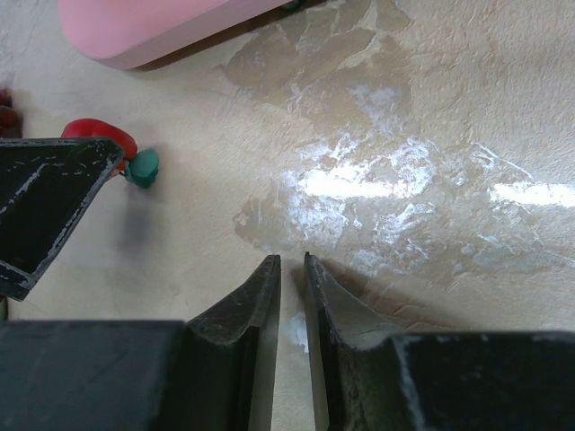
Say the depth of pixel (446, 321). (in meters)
0.122 m
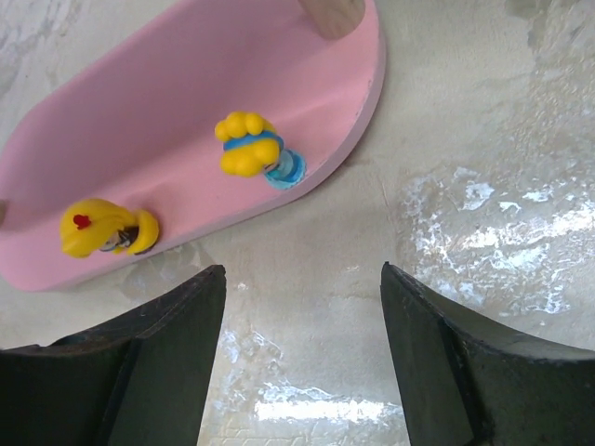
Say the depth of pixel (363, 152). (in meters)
0.220 m
